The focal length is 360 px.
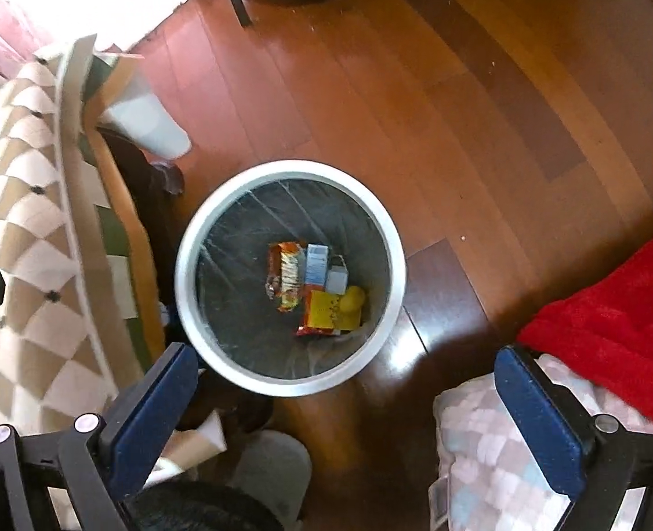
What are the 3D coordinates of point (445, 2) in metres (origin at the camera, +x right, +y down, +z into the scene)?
(0.282, -0.639, 0.666)

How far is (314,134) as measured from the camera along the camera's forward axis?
67.4cm

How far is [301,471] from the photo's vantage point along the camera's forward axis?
0.545 meters

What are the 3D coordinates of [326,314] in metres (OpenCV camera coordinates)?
(-0.001, 0.074, 0.535)

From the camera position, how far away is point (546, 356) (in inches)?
13.54

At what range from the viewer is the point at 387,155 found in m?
0.641

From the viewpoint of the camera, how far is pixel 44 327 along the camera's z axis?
0.232m

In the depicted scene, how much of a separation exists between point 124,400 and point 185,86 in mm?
882

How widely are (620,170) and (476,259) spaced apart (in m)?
0.400

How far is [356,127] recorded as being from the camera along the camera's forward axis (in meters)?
0.660

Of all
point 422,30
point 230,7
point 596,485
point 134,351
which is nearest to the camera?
point 596,485

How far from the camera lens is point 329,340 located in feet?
1.740

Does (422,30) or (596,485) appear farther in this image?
(422,30)

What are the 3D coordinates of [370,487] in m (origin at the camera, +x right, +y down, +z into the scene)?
(0.074, 0.409, 0.566)

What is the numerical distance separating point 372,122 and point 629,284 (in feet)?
1.750

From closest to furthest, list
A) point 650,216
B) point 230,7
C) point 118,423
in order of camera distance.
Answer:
point 118,423, point 650,216, point 230,7

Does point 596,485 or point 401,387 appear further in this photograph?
point 401,387

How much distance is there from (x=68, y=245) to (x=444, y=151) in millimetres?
614

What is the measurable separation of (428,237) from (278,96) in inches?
17.05

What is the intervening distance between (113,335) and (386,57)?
0.715m

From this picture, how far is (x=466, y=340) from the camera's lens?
57.4cm

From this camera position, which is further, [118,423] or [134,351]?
[134,351]

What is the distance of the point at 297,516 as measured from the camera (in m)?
0.580
